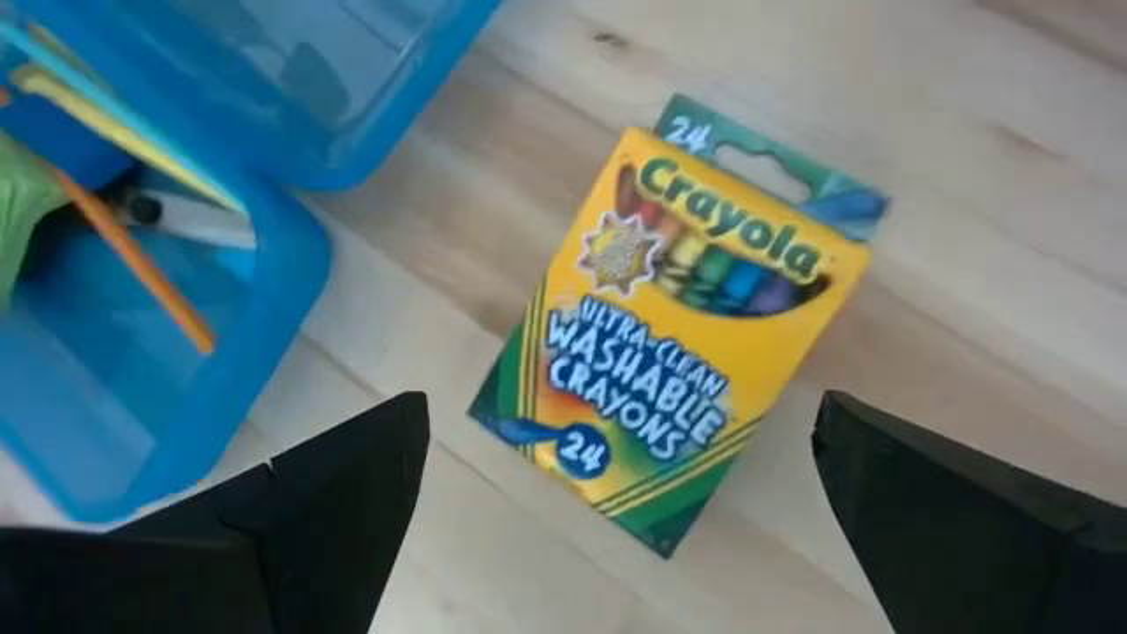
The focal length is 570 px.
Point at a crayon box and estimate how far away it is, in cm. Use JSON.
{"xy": [678, 317], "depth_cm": 15.0}
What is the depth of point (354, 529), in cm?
7.5
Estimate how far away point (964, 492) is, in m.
0.069
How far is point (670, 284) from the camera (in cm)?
15.0
